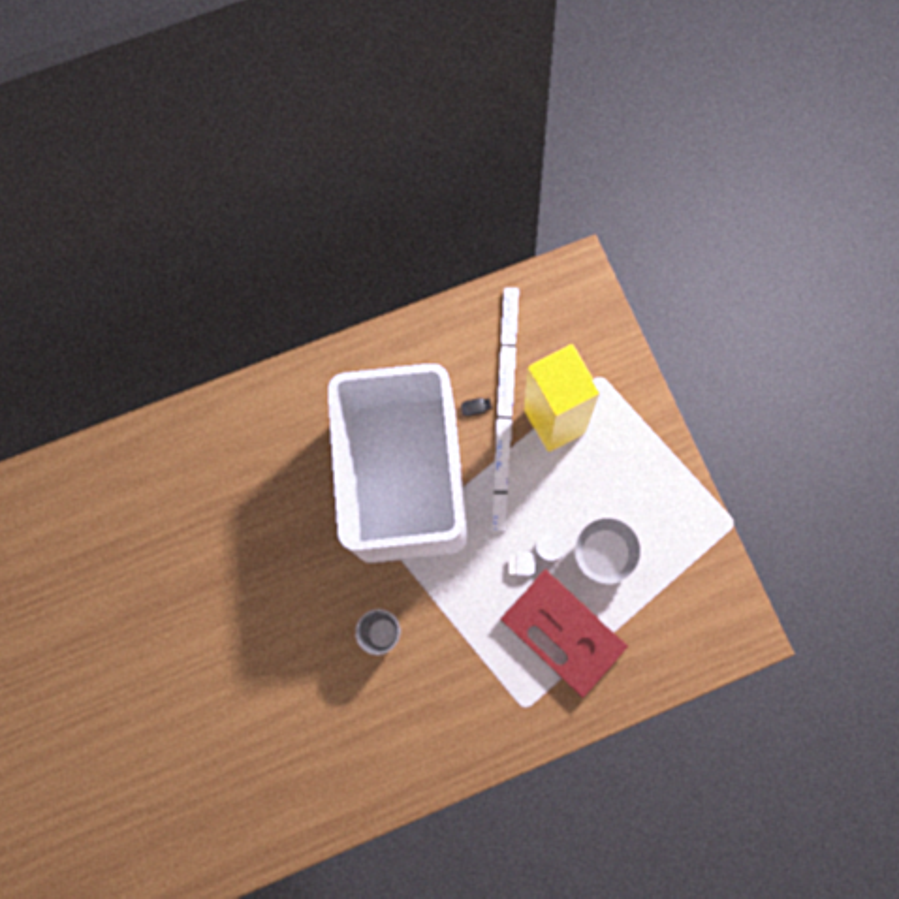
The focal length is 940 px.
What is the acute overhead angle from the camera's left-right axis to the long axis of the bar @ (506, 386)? 86 deg.
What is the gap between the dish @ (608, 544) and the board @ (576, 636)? 26mm.
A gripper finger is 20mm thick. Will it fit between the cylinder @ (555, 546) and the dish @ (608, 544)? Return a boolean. False
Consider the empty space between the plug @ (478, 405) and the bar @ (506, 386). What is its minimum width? 7mm.
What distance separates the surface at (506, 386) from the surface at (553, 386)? 167mm.
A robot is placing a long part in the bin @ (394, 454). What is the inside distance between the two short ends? 173mm.
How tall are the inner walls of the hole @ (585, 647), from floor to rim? 6mm.
